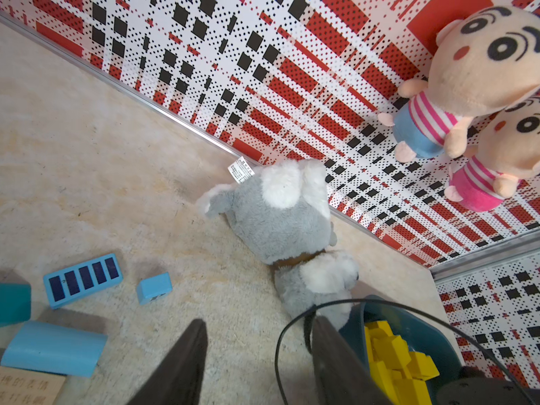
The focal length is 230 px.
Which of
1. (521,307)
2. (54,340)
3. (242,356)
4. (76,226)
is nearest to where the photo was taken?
(54,340)

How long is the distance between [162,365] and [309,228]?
25.3cm

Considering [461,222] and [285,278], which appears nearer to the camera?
[285,278]

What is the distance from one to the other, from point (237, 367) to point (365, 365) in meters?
0.160

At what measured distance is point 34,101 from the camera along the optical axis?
10.95 inches

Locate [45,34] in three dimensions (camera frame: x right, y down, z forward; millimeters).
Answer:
(-376, -263, 357)

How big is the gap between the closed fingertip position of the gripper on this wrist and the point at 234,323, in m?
0.218

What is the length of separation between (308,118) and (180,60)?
0.823ft

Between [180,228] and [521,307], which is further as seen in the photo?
[521,307]

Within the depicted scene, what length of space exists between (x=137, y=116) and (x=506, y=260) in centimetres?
92.2

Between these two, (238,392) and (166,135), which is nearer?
(238,392)

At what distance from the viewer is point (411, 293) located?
1.880ft

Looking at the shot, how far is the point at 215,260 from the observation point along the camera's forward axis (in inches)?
12.44

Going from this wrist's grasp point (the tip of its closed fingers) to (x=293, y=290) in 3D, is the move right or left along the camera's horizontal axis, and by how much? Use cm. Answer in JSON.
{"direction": "right", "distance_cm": 3.3}

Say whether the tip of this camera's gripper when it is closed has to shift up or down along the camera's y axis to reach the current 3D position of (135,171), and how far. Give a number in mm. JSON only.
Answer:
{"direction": "up", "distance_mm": 90}

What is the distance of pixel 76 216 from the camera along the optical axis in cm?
24.3

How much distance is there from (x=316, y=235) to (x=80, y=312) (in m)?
0.269

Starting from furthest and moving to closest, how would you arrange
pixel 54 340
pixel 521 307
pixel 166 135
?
pixel 521 307
pixel 166 135
pixel 54 340

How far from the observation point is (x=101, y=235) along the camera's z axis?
24.9 centimetres

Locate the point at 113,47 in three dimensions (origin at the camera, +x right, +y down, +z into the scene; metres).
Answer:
(-0.267, -0.247, 0.370)

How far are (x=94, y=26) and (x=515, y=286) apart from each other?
1040 mm

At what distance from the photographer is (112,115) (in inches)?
13.23

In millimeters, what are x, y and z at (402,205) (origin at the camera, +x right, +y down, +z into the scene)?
(333, 7, 597)

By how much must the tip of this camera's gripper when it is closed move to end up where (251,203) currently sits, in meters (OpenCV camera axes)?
(-0.019, -0.048, 0.196)

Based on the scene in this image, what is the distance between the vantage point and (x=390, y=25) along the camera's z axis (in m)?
0.329

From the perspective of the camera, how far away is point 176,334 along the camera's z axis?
244 mm

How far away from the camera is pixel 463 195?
0.415 meters
